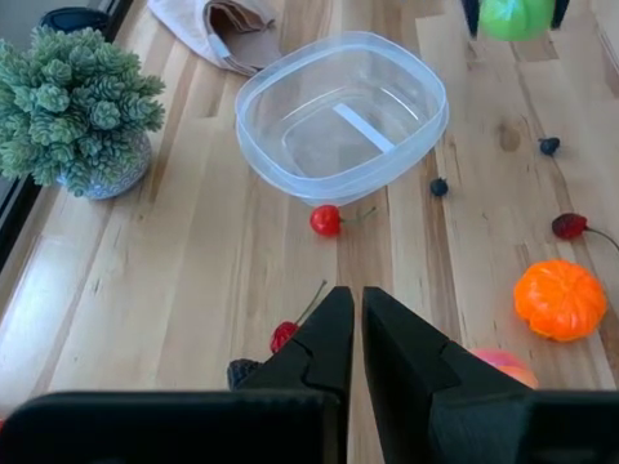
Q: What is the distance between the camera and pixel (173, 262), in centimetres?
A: 37.0 centimetres.
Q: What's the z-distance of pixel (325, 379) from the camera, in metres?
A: 0.061 metres.
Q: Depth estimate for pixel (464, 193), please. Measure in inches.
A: 13.6 inches.
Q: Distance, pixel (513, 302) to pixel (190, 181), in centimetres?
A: 30.9 centimetres.
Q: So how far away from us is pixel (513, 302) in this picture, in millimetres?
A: 288 millimetres.
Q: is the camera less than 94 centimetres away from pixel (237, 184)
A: Yes.
